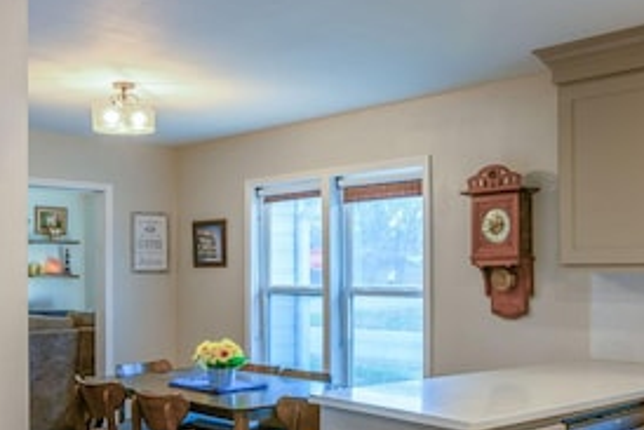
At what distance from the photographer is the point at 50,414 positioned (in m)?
5.87

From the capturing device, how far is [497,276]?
4.11m

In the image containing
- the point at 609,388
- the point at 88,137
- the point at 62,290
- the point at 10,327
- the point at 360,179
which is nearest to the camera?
the point at 10,327

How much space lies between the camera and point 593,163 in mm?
3398

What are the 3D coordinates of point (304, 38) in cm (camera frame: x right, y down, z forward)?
(-7, -75, 353)

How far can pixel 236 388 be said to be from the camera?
4013 millimetres

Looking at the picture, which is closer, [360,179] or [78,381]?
[78,381]

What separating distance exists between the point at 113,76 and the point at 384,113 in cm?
160

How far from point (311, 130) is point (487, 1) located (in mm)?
2546

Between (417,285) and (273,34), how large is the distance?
6.41 ft

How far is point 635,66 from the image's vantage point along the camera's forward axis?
10.7ft

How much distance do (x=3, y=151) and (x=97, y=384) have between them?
2438 millimetres

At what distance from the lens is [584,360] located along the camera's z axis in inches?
146

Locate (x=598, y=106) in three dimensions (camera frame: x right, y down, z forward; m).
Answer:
(1.19, -0.46, 3.40)

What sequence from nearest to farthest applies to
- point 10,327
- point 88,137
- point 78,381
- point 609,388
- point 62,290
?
1. point 10,327
2. point 609,388
3. point 78,381
4. point 88,137
5. point 62,290

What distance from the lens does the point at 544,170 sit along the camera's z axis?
13.1 ft

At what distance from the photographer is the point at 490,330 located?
423 centimetres

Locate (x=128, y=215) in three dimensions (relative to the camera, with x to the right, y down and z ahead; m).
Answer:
(-1.50, 0.02, 6.32)

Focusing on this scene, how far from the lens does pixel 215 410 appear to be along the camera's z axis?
3606 millimetres

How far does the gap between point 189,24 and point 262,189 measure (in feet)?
8.50

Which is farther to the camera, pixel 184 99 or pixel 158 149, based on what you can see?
pixel 158 149

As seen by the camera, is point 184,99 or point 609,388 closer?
point 609,388

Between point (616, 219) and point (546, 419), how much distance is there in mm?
1262
